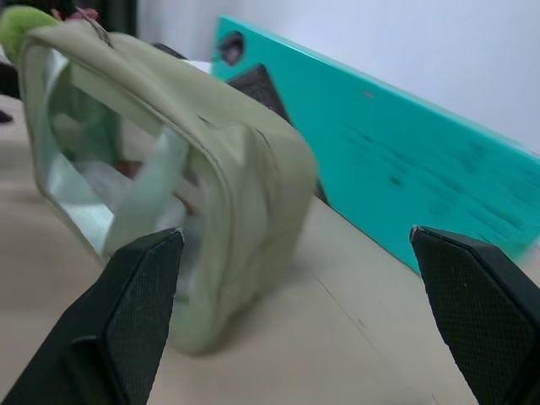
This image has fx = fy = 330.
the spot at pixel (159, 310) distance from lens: 80 mm
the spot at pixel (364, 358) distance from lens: 256 mm
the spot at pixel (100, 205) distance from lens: 250 mm
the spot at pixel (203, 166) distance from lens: 164 mm
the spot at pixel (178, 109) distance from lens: 178 mm
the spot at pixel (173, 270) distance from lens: 93 mm
